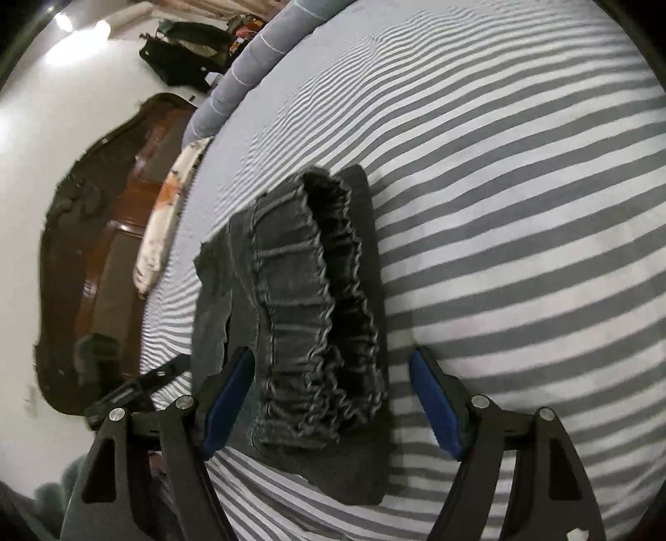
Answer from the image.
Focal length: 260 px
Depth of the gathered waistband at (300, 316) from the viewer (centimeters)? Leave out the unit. 12.1
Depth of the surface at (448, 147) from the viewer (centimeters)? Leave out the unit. 12.5
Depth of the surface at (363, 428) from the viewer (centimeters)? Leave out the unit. 11.7
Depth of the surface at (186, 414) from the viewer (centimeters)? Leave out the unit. 6.5
